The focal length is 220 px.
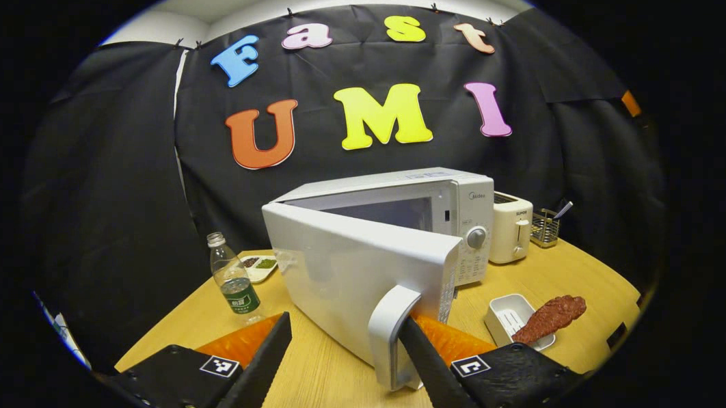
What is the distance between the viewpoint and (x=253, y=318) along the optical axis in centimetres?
29.9

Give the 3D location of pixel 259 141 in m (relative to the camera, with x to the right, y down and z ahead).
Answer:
(-0.378, -0.270, 0.715)

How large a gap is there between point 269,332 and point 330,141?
73.2 cm

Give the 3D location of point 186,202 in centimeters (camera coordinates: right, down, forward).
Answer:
(-70.2, -2.4, 66.8)

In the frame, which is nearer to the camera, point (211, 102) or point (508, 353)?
point (508, 353)

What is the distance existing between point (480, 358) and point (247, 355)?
11.0 centimetres

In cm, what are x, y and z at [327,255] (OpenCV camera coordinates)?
(-3.4, 5.7, 20.2)

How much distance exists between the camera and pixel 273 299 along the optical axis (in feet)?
1.322

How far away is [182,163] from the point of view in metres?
0.648

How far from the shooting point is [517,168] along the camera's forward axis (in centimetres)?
73.9

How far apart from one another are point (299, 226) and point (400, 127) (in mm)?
655

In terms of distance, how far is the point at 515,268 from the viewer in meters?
0.396

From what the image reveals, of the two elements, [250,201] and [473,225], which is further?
[250,201]

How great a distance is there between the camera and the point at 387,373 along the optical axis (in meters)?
0.128

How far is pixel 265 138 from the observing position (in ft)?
2.350

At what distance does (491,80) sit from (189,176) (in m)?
1.338

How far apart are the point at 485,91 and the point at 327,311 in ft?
3.252

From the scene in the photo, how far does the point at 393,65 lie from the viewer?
70.0cm

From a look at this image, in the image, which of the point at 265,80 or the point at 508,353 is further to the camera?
the point at 265,80

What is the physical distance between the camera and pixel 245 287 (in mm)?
299

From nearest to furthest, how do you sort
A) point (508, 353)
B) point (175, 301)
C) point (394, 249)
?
point (508, 353)
point (394, 249)
point (175, 301)

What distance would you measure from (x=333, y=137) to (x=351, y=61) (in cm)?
38.2

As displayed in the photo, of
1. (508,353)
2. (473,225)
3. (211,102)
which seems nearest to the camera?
(508,353)
